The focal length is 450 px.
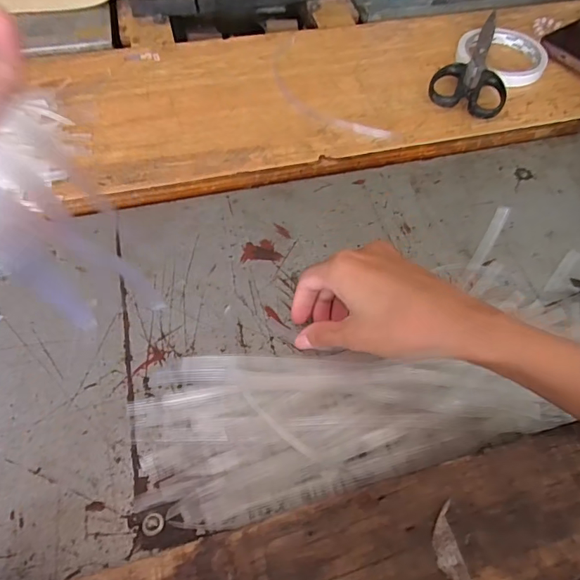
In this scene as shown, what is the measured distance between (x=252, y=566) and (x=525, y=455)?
149 millimetres

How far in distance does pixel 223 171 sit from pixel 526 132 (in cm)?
30.1

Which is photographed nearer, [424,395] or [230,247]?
[424,395]

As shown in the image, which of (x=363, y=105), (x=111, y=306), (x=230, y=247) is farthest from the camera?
(x=363, y=105)

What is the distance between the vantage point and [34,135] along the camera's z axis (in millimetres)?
406

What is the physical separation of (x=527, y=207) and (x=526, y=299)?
0.10m

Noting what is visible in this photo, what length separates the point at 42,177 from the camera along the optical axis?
0.38 metres

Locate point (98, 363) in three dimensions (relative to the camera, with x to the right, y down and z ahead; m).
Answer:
(-0.130, 0.051, 0.311)

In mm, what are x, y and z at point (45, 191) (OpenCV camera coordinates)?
(-199, -80, 379)

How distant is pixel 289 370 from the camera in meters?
0.30

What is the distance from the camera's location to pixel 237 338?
320 mm

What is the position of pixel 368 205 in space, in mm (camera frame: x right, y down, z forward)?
(69, -74, 392)

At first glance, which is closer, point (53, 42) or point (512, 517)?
point (512, 517)

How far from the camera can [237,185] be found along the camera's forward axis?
15.91 inches

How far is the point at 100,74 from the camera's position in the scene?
18.53 inches

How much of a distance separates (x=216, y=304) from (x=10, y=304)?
5.84 inches

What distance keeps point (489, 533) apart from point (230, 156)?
1.124 ft

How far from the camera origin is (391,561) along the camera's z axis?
20.2cm

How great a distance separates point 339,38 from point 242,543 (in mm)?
516

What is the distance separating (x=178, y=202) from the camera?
1.287 ft

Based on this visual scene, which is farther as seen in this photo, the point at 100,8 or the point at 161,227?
the point at 100,8

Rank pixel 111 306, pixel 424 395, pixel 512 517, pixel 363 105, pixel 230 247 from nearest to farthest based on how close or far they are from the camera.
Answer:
1. pixel 512 517
2. pixel 424 395
3. pixel 111 306
4. pixel 230 247
5. pixel 363 105

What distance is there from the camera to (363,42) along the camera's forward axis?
20.17 inches
